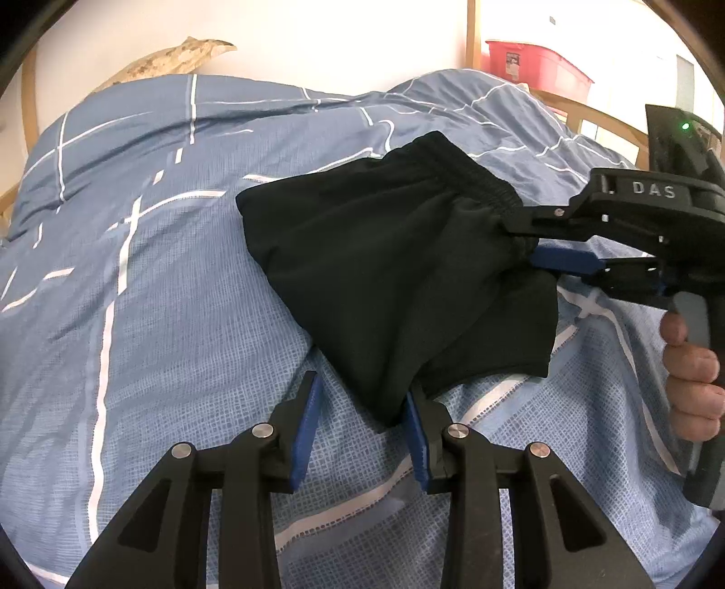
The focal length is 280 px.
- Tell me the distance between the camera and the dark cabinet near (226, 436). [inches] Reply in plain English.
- I don't see the dark cabinet anywhere in the frame.
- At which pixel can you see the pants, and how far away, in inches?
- (398, 272), 5.3 inches
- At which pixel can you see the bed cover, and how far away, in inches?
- (181, 295), 6.4 inches
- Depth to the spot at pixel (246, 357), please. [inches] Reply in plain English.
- Looks like 5.1 inches.
